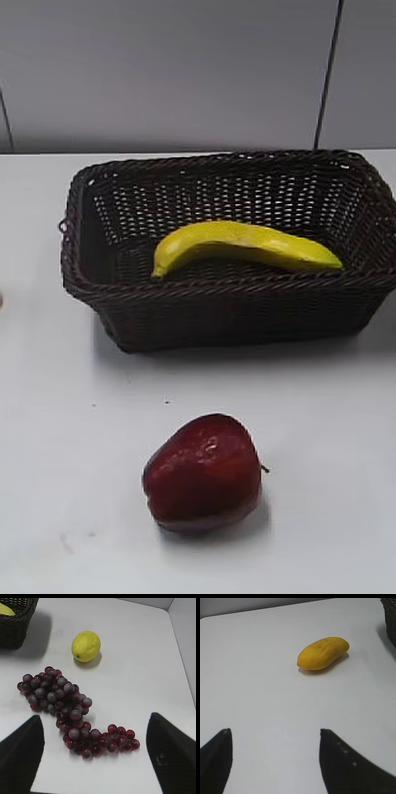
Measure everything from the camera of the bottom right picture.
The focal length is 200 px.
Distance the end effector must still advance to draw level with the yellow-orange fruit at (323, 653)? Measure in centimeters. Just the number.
31.4
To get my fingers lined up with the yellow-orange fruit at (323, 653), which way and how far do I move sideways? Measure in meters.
0.102 right
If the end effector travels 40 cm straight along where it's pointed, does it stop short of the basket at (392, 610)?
no
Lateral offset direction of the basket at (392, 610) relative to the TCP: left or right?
right
